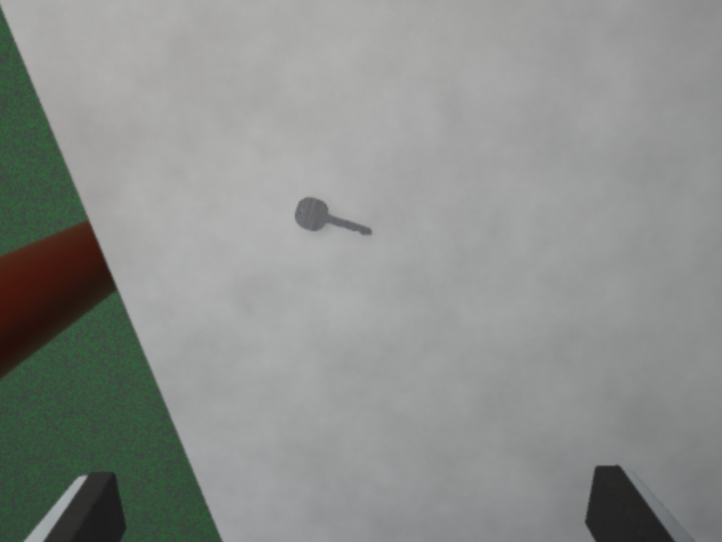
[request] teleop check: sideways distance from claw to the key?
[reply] left: 20 mm
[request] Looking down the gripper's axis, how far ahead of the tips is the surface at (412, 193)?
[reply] 261 mm
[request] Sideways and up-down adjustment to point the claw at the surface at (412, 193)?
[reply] right: 41 mm; up: 20 mm
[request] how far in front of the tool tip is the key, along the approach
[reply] 257 mm
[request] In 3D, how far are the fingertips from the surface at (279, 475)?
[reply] 333 mm
